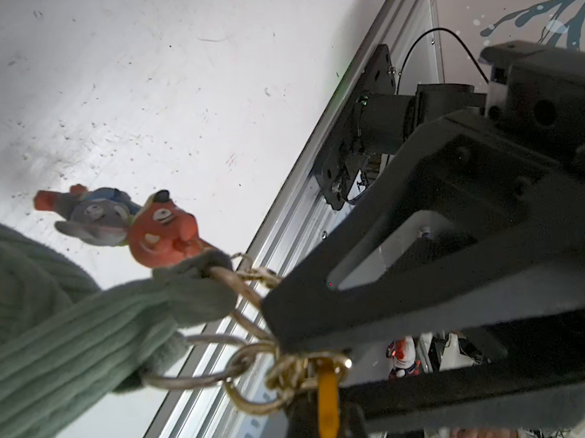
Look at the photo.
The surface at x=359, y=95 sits 17.4 inches from the camera.
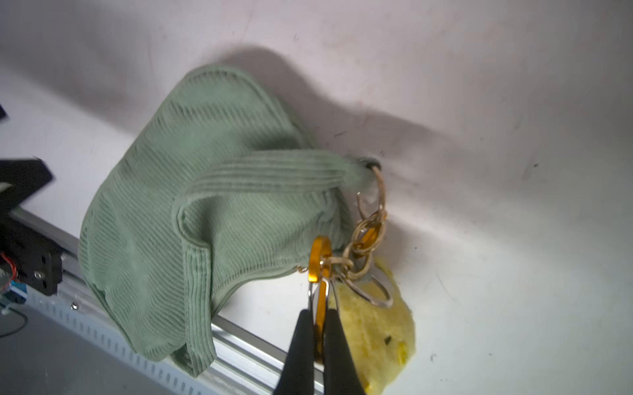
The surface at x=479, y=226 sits 6.0 inches from the camera.
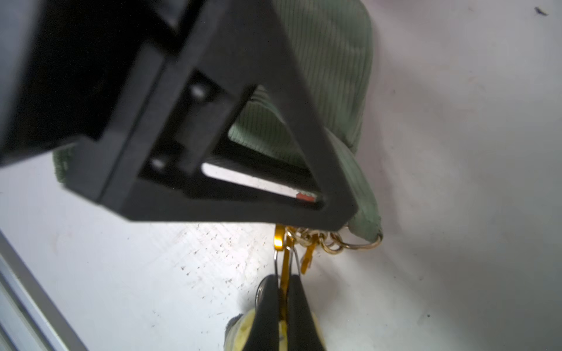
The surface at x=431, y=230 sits 6.0 inches from the camera.
